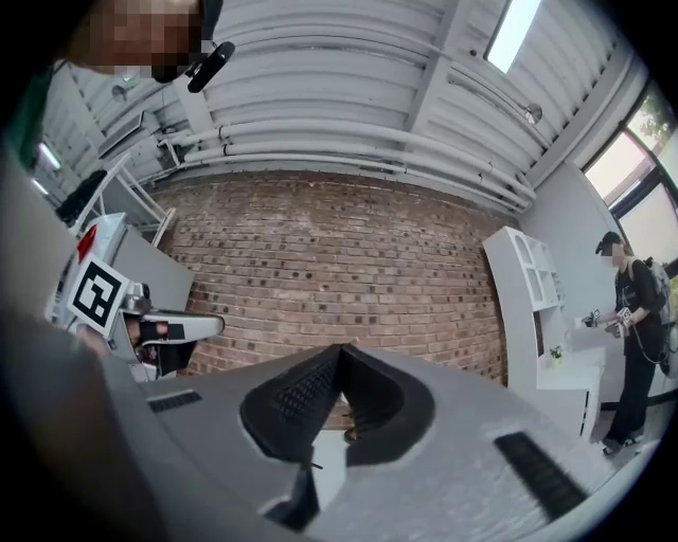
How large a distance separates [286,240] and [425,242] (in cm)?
97.5

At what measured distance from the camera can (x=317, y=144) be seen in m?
1.051

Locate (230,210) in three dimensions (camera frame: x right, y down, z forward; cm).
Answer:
(-86.2, -42.3, 104.4)

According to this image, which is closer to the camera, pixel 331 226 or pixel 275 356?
pixel 275 356

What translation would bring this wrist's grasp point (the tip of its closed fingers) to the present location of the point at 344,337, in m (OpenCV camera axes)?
(0.019, 0.323, 0.681)

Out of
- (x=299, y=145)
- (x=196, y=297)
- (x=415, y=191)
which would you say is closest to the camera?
(x=196, y=297)

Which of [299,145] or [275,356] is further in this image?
[299,145]

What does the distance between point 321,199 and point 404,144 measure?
3.021ft

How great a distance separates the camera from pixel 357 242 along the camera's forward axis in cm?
102.8

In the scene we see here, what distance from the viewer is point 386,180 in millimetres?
1348

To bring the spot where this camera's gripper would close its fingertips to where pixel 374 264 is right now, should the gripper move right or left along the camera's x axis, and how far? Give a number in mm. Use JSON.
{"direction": "right", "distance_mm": 206}

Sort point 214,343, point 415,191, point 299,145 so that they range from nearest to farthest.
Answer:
point 214,343
point 299,145
point 415,191

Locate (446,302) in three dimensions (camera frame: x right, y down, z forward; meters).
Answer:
(0.678, 0.243, 0.920)

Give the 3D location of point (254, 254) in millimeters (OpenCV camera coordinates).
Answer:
(-546, -65, 919)

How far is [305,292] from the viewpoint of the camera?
2.829ft

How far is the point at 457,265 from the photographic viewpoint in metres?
1.046

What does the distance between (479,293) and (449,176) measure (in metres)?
1.133

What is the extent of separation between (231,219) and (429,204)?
163.2cm

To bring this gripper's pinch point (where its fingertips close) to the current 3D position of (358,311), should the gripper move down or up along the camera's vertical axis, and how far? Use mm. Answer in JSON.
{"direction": "down", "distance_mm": 203}

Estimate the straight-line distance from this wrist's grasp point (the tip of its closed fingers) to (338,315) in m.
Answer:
0.756

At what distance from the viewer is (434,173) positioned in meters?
1.267

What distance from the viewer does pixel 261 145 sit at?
3.356ft

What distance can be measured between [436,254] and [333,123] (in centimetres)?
121.1

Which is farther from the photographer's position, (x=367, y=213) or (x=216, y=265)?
(x=367, y=213)

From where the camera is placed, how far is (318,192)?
119.0 centimetres

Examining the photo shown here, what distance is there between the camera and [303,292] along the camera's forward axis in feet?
2.825

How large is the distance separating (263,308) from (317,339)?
336mm
